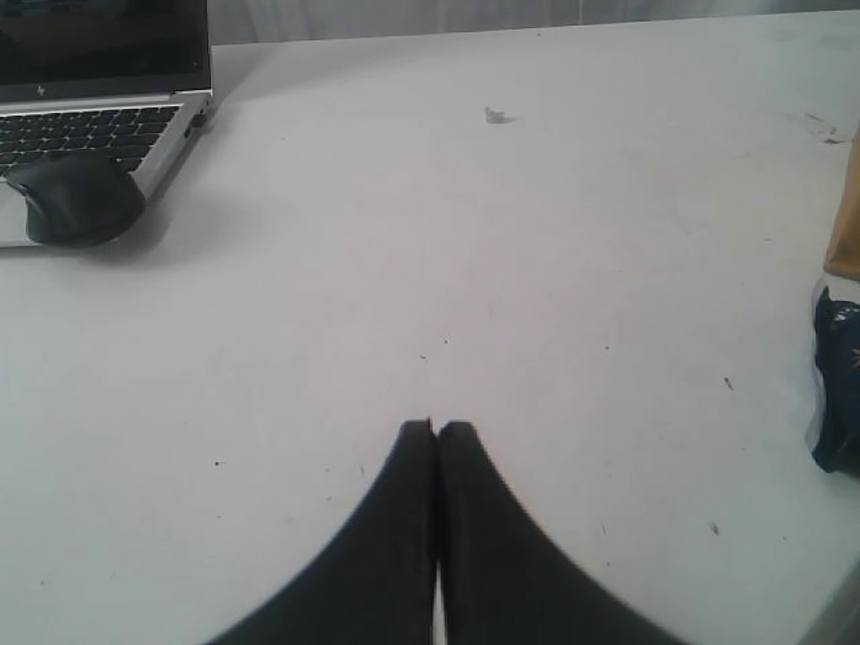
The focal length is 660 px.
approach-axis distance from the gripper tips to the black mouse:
27cm
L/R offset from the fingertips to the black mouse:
Left 19cm
